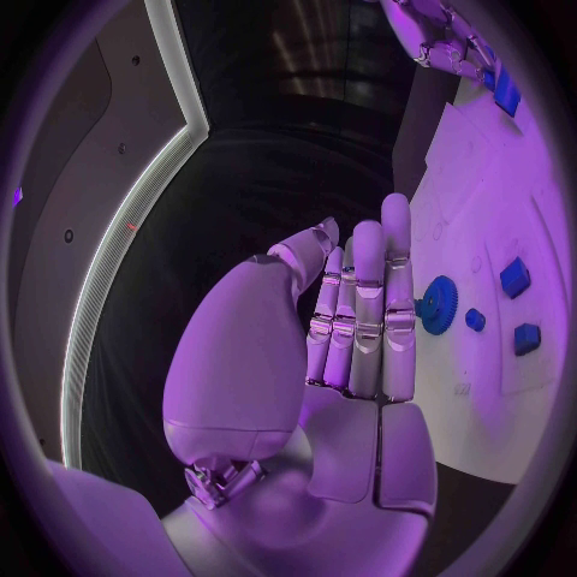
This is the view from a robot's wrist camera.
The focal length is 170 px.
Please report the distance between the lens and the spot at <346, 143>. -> 84.4 cm.
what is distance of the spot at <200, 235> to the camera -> 75.5 cm, roughly.
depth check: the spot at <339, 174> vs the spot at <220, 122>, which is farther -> It's the spot at <220, 122>.
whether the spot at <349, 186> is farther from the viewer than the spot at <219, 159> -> no
